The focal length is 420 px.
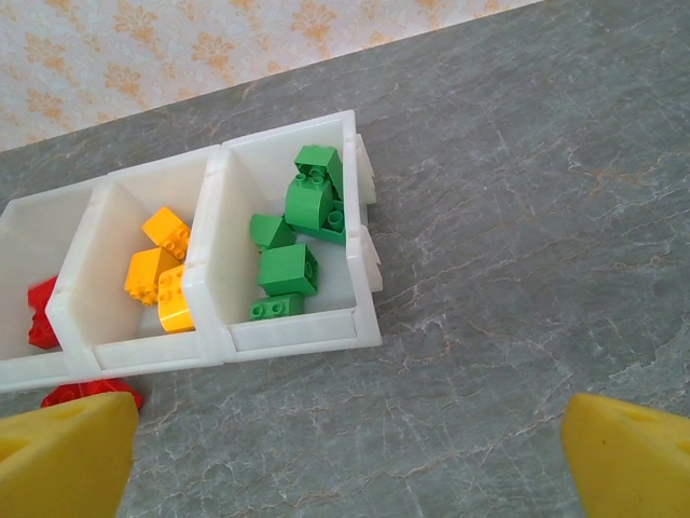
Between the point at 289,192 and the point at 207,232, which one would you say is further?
the point at 289,192

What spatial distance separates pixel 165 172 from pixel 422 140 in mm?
240

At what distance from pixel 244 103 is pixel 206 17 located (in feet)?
0.362

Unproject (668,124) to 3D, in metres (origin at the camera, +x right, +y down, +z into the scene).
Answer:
(0.260, -0.106, 0.339)

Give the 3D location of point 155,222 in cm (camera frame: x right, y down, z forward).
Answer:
(-18.3, -3.1, 39.6)

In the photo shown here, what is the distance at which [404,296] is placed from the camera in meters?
0.328

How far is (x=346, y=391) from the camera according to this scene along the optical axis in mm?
302

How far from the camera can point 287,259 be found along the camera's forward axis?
13.04 inches

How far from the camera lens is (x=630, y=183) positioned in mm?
322

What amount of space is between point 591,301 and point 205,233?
10.91 inches

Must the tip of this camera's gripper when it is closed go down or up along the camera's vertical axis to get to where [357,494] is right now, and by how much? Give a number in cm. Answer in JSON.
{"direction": "down", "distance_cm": 11.6}

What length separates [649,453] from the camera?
6.8 cm

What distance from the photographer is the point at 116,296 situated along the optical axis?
36.4cm

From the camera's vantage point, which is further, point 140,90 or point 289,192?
point 140,90

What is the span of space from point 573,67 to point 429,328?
298mm

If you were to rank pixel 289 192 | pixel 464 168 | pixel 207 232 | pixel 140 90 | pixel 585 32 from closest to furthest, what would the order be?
pixel 207 232 < pixel 289 192 < pixel 464 168 < pixel 585 32 < pixel 140 90

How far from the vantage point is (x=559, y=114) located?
0.378m

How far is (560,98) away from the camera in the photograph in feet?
1.271

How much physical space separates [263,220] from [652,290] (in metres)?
0.294

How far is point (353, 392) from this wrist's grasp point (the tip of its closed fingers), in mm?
216

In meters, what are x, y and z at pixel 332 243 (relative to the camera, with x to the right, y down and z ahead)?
(-0.015, -0.011, 0.369)

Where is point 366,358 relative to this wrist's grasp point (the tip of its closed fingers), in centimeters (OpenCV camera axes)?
(1.2, 4.1, 21.7)

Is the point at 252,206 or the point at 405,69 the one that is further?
the point at 405,69

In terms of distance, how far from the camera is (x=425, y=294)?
32.4 cm

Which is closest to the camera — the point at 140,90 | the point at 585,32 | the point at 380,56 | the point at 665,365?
the point at 665,365

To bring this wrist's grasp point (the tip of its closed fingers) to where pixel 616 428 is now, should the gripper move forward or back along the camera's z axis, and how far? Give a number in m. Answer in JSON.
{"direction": "back", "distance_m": 0.017}

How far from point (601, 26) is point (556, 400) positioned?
38.2 cm
